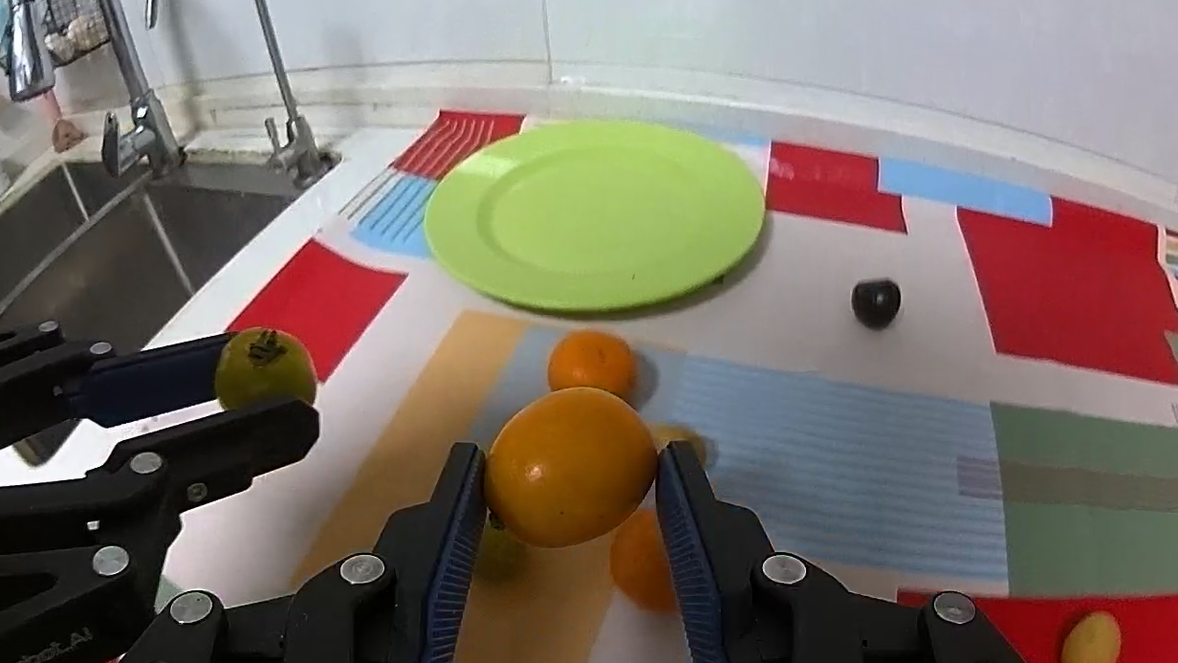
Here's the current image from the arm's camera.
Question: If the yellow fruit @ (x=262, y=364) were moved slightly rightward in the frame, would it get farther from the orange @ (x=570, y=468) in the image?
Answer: no

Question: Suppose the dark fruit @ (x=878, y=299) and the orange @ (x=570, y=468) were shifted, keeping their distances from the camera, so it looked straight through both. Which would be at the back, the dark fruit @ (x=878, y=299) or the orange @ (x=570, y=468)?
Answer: the dark fruit

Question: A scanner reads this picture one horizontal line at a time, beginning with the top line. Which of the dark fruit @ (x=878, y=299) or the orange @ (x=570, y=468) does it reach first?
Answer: the dark fruit

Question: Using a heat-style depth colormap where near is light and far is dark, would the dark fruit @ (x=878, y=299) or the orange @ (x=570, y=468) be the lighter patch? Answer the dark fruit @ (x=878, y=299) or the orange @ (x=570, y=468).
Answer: the orange

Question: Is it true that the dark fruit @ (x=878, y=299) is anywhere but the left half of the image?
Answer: yes

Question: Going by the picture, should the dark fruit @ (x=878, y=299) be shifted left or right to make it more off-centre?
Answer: right

